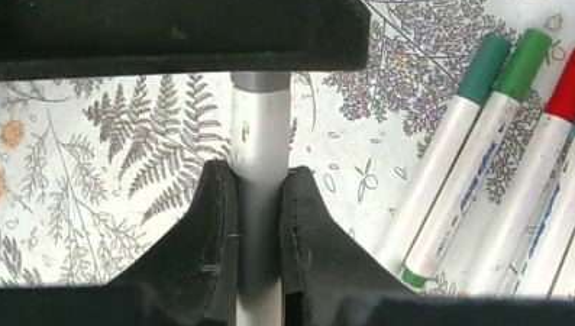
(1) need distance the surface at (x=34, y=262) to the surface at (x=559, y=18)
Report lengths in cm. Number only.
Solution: 32.8
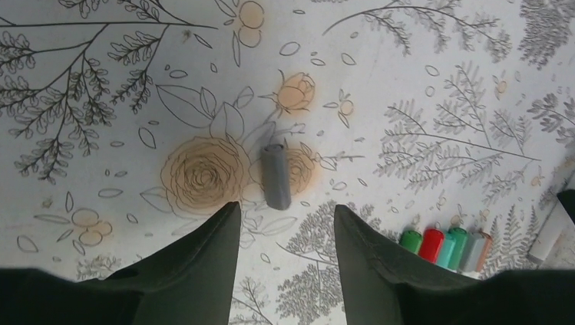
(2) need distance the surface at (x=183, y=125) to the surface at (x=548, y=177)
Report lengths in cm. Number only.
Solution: 29.5
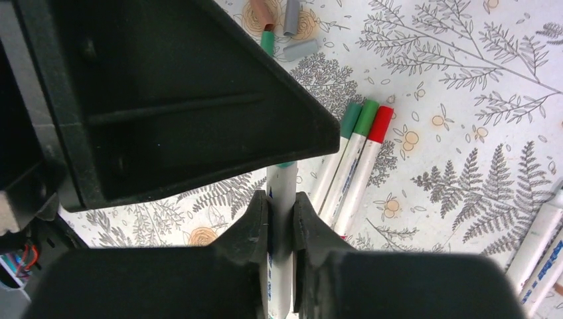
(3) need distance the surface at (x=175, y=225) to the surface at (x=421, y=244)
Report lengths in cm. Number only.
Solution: 24.5
